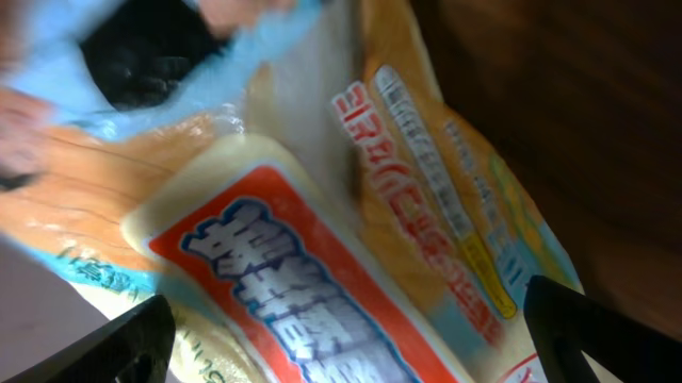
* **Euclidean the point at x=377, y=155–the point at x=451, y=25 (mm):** 46
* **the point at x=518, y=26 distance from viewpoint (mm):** 99
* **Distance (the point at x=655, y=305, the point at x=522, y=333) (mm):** 66
